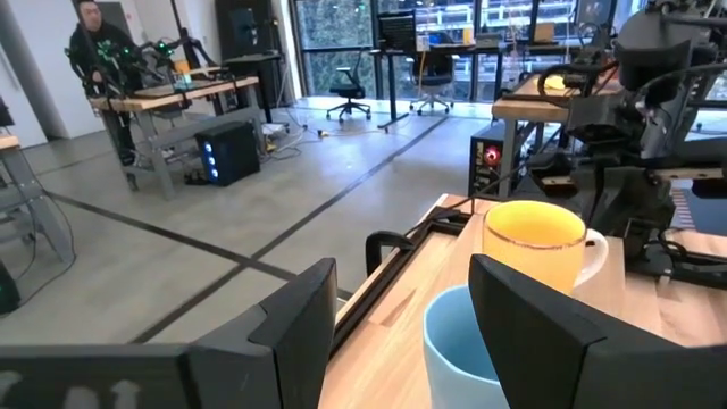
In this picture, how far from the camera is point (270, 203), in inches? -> roughly 116.9 inches
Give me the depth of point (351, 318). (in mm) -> roughly 578 millimeters
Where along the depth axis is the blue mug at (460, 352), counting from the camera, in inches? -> roughly 10.5 inches
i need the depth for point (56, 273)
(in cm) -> roughly 224.8 centimeters
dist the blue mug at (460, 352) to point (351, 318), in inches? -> roughly 13.1 inches
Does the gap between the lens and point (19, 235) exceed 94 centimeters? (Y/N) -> Y
